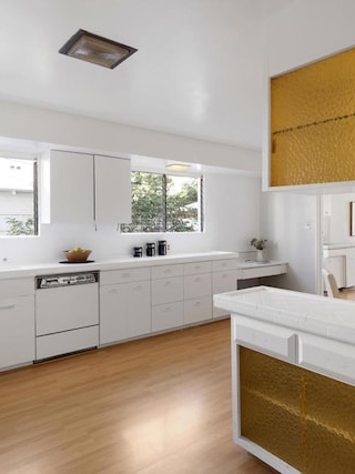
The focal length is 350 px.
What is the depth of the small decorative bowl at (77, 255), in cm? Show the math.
Edge pixels: (64, 253), (91, 252)
Actual span: about 32.7 cm
Apparent span = sqrt((91 - 64)^2 + (253 - 252)^2) = 27 px
Distance from the camera = focal length * actual span / apparent span = 350 * 32.7 / 27 = 423.9 cm
